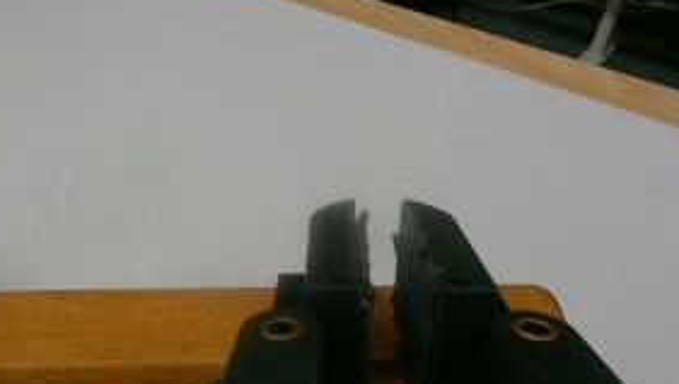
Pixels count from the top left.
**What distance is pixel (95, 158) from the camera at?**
0.334 meters

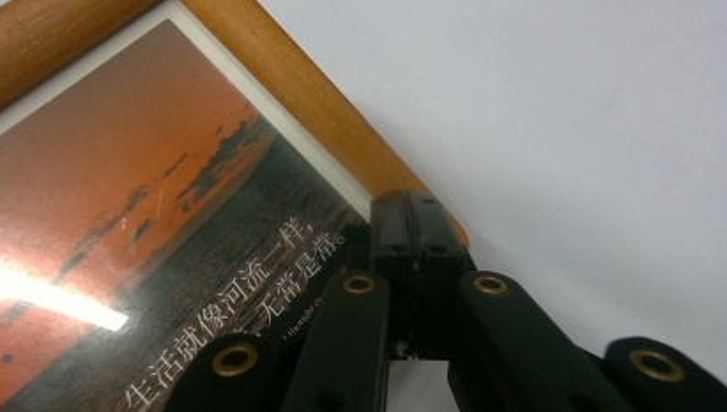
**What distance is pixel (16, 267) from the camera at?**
0.090 meters

